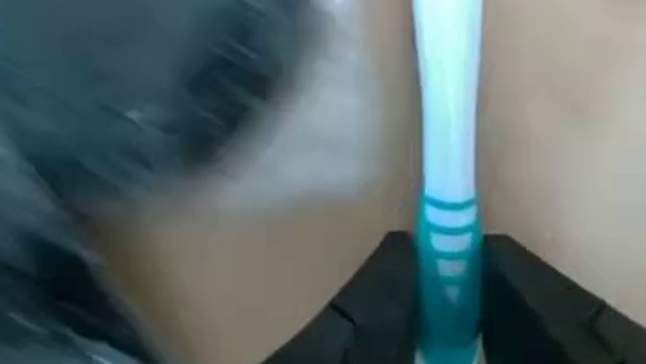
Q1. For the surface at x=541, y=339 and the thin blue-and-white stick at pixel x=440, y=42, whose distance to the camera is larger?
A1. The thin blue-and-white stick at pixel x=440, y=42

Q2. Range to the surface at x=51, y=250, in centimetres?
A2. 11.7 cm

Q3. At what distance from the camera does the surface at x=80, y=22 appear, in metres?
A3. 0.113 m

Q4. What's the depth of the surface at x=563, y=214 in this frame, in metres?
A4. 0.105 m

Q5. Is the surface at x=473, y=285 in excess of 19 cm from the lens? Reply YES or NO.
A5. NO

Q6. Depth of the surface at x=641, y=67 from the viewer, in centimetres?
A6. 10.2 cm

